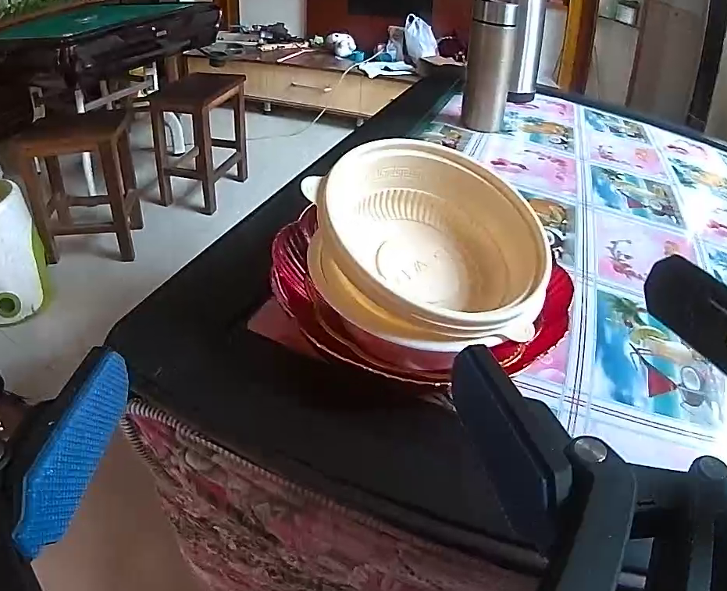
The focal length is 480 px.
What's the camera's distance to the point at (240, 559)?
Depth: 40.1 centimetres.
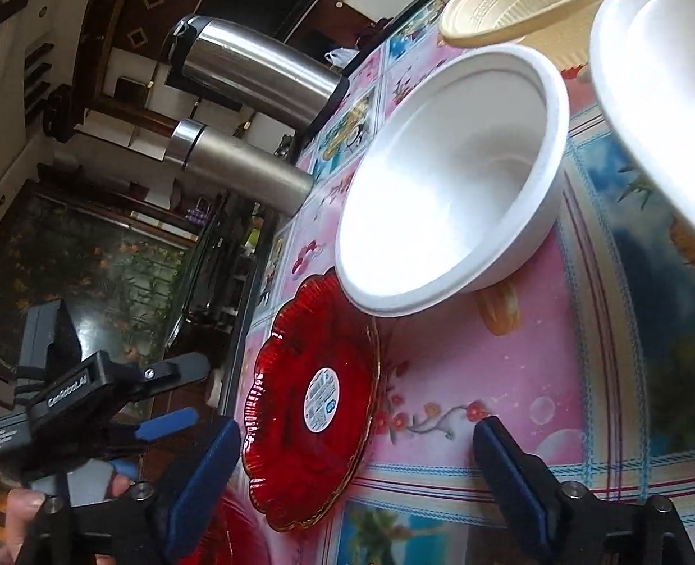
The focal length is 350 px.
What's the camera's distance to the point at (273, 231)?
Depth: 48.6 centimetres.
